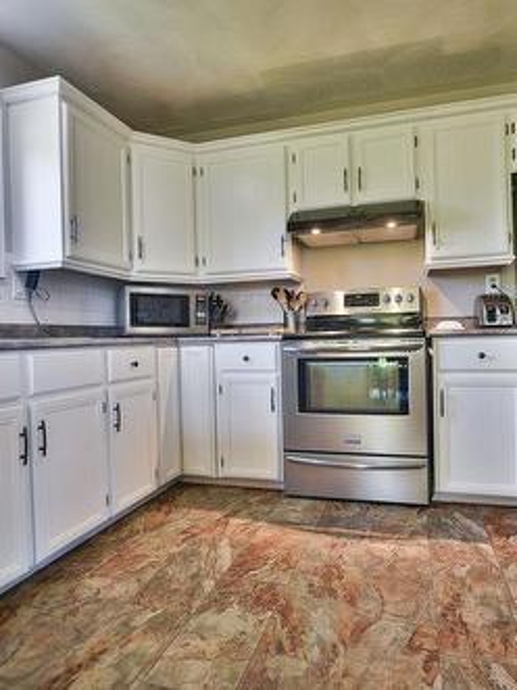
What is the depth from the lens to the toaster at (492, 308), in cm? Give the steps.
Edges: (474, 309), (514, 309)
True span parallel to the image plane ≈ 22.1 cm
Span in the image = 514 − 474 = 40 px
Focal length ≈ 470 px
Distance from the camera = focal length × true span ÷ span in the image = 470 × 22.1 ÷ 40 = 259.7 cm
